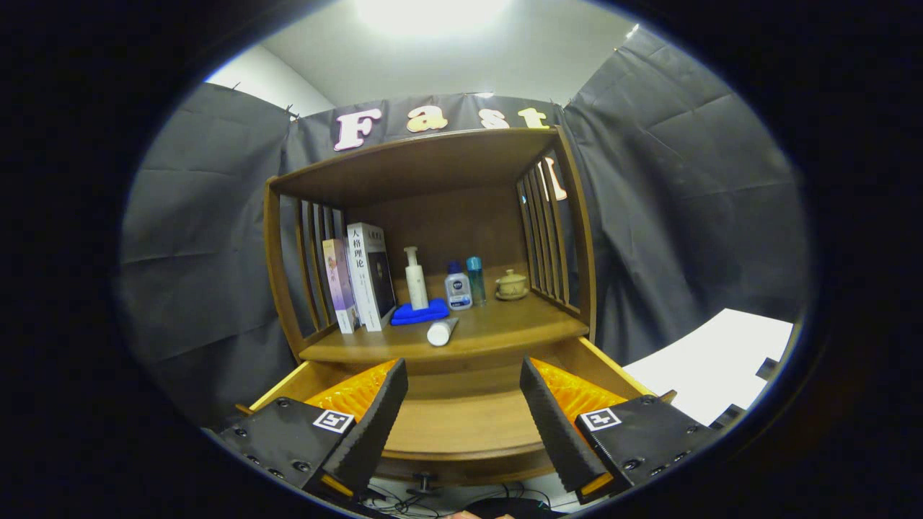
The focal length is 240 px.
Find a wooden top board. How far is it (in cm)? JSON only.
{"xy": [437, 163], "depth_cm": 42.8}
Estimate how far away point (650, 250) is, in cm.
84.3
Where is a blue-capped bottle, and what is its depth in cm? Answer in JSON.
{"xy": [476, 272], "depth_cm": 58.0}
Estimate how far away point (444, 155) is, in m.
0.393
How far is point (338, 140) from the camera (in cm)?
99.5
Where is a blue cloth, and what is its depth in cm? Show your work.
Pixel: (408, 316)
Endpoints: (392, 316), (447, 307)
Size in the image = √((447 − 392)² + (316 − 307)²) = 56 px
True size ≈ 13.0 cm
Depth = focal length × true size ÷ size in the image = 240 × 13.0 ÷ 56 = 55.7 cm
